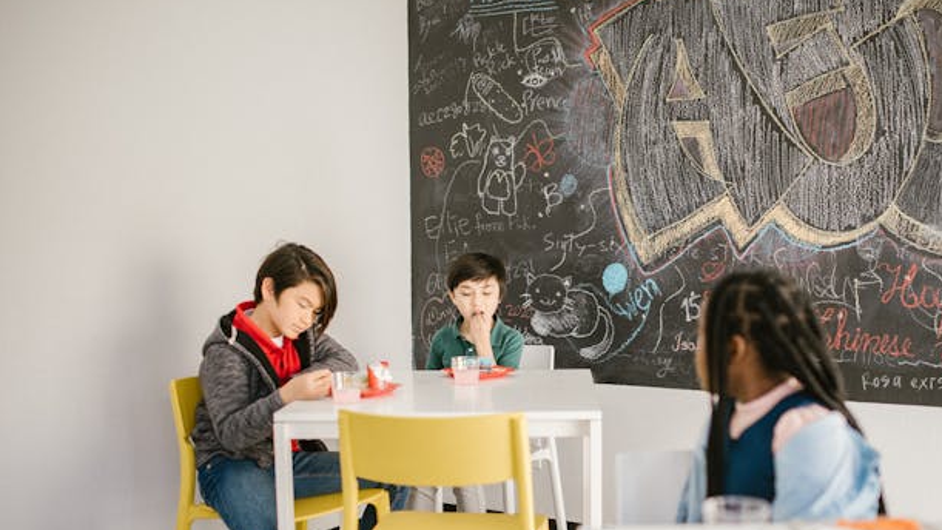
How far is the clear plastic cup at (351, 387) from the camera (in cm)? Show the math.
Edge pixels: (331, 385), (365, 385)
Actual size ≈ 9.3 cm
Size in the image = 365 − 331 = 34 px
Focal length ≈ 870 px
Distance = focal length × actual size / size in the image = 870 × 9.3 / 34 = 238.0 cm
